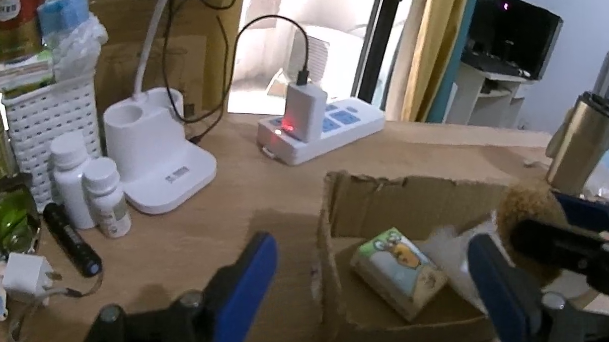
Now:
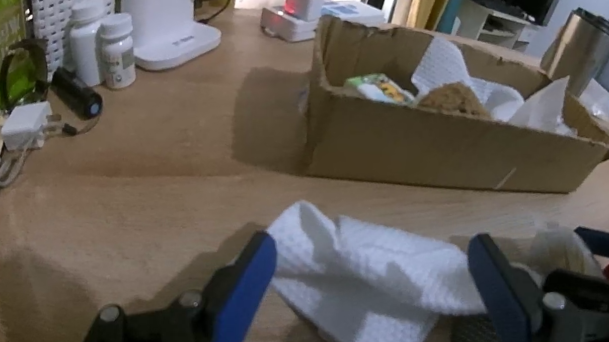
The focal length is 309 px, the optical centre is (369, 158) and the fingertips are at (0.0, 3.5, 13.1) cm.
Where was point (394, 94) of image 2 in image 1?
[409, 258]
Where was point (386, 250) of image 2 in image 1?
out of view
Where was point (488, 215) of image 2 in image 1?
out of view
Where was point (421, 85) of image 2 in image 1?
[437, 242]
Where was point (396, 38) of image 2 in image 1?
[407, 188]
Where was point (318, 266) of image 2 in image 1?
out of view
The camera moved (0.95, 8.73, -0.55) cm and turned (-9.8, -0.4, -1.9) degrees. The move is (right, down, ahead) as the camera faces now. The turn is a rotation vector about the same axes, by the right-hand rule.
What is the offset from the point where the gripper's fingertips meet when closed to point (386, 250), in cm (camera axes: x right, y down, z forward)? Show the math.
In image 1: out of view, so can't triangulate
Depth ≈ 12.9 cm
Right of the camera ≈ 0.7 cm
Down from the camera ≈ 4.0 cm
From the fingertips = (right, down, depth) - fingertips = (0.7, 4.0, 12.9) - (0.0, 3.5, 13.1) = (0.7, 0.5, -0.2) cm
Between the fingers? yes
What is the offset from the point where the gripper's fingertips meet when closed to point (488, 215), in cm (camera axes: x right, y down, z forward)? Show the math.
In image 1: out of view, so can't triangulate
Depth ≈ 21.2 cm
Right of the camera ≈ 8.7 cm
Down from the camera ≈ 4.1 cm
From the fingertips = (right, down, depth) - fingertips = (8.7, 4.1, 21.2) - (0.0, 3.5, 13.1) = (8.7, 0.6, 8.1) cm
Between the fingers? no
